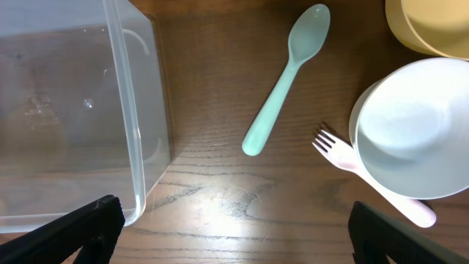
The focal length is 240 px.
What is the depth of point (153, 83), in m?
0.246
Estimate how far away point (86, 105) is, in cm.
26.5
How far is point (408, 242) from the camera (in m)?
0.063
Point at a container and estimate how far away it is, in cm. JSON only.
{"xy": [85, 149], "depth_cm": 27.5}
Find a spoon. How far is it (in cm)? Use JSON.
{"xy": [308, 33], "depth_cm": 22.5}
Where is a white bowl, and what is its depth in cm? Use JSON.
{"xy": [409, 124], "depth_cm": 24.0}
